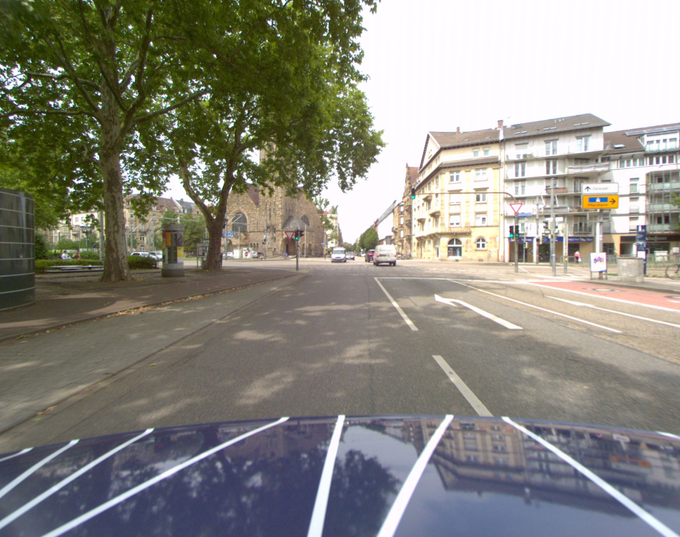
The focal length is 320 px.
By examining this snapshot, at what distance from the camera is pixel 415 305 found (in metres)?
9.56

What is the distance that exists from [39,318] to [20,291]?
793mm

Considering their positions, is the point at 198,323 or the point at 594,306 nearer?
the point at 198,323

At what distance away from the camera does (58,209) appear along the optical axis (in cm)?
1716

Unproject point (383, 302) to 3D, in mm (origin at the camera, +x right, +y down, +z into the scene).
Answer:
(1385, 1075, 10179)

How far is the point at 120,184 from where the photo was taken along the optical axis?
13.0 meters

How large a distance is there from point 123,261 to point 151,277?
15.4 ft

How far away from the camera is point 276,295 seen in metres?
12.4

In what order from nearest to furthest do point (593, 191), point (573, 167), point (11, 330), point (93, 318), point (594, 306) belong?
point (11, 330) → point (93, 318) → point (594, 306) → point (593, 191) → point (573, 167)

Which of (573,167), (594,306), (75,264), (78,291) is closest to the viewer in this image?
(594,306)

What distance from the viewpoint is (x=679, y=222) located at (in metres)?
40.9

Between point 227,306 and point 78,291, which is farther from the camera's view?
point 78,291

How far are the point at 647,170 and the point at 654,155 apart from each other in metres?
2.19

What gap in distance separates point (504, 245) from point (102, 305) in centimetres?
5050

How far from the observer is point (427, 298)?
10.7 metres

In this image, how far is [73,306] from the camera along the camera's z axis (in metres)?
8.86

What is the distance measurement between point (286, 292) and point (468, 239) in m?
43.9

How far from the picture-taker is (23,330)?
22.0 feet

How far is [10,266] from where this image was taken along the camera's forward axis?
7.25 meters

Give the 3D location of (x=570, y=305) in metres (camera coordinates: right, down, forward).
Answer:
(7.01, 1.10, 9.69)

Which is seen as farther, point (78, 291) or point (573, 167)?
point (573, 167)

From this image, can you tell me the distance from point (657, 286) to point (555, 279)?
4.72 metres

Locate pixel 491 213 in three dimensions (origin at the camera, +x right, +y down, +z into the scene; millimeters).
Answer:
(23329, -8561, 48800)
